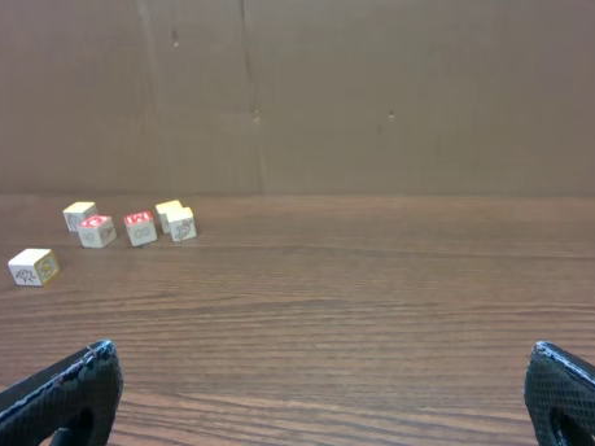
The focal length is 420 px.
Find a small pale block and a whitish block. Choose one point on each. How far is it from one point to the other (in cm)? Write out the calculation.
Small pale block: pixel (97, 232), depth ≈ 51.5 cm
Whitish block: pixel (34, 265), depth ≈ 44.1 cm
Difference in the image plane ≈ 4.2 cm
Depth difference = 51.5 − 44.1 = 7.4 cm
Straight-line distance = √(difference in the image plane² + depth difference²) = √(4.2² + 7.4²) = 8.5 cm
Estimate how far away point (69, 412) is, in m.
0.076
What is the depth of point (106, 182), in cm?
68.2
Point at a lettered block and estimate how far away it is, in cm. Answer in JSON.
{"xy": [81, 210], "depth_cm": 55.1}
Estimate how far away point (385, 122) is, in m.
0.584
